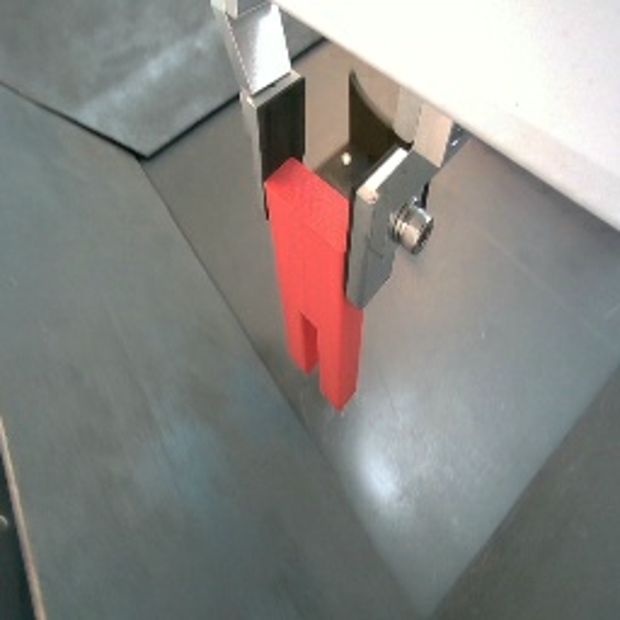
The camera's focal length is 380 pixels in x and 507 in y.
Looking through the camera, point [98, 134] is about 487mm away.
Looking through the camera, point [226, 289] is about 407mm away.
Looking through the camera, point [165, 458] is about 237mm away.
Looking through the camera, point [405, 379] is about 343mm away.
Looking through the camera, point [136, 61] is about 495mm away.
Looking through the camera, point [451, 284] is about 377mm away.
